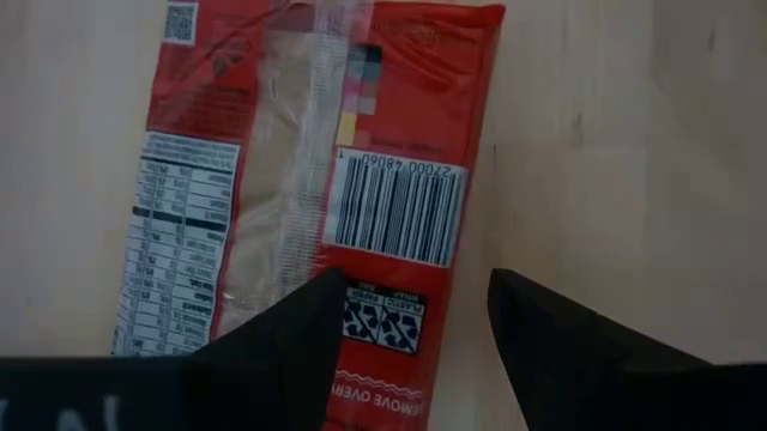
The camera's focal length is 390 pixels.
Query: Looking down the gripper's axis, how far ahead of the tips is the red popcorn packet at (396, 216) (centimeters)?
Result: 0.6 cm
